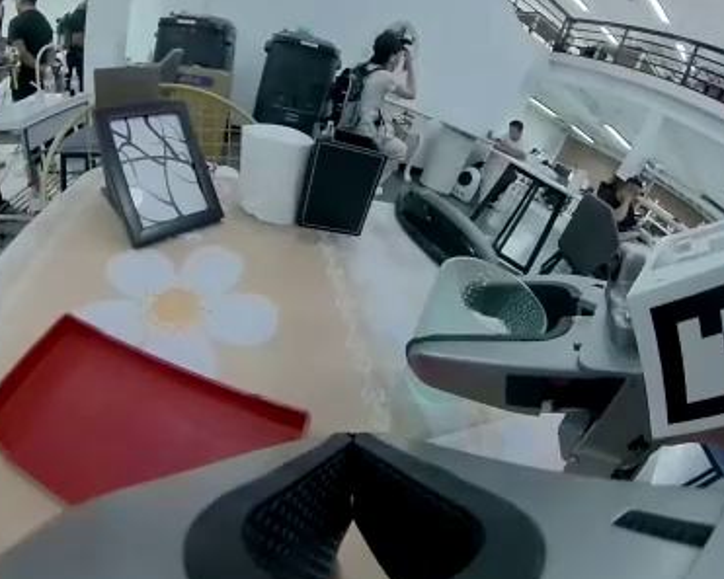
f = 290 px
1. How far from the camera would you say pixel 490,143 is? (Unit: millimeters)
2951mm
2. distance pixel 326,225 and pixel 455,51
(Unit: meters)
3.385m
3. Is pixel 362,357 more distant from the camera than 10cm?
Yes
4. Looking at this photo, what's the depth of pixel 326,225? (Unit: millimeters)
372mm
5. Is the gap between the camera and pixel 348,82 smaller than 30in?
No
